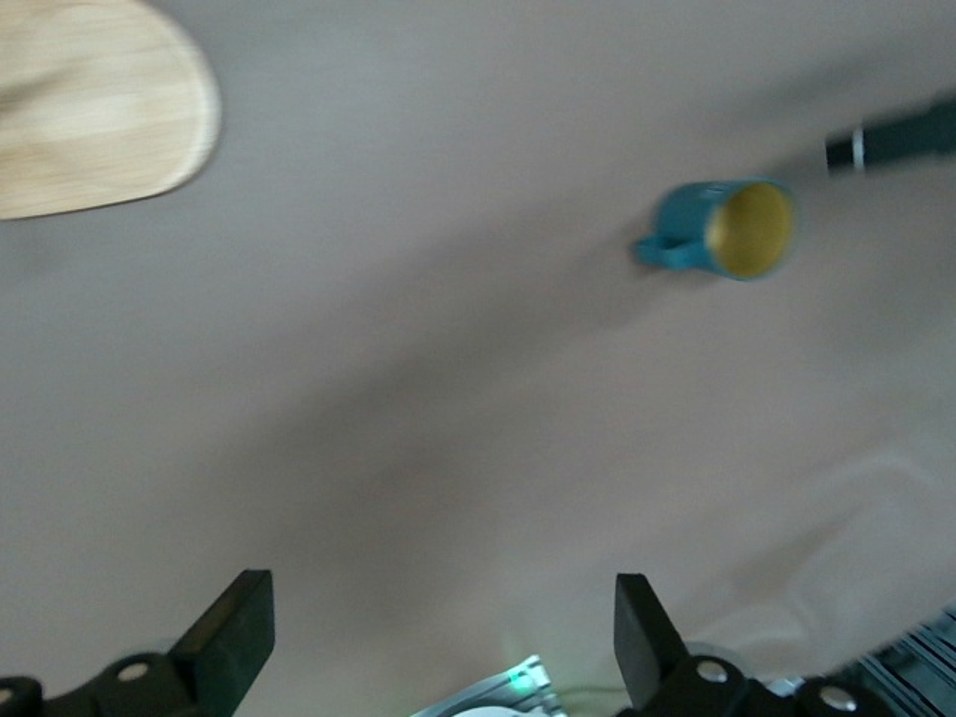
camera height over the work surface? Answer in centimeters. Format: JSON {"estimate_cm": 50.1}
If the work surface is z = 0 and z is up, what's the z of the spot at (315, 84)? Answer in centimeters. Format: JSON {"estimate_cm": 0.0}
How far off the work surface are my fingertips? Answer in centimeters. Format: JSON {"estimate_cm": 36.4}
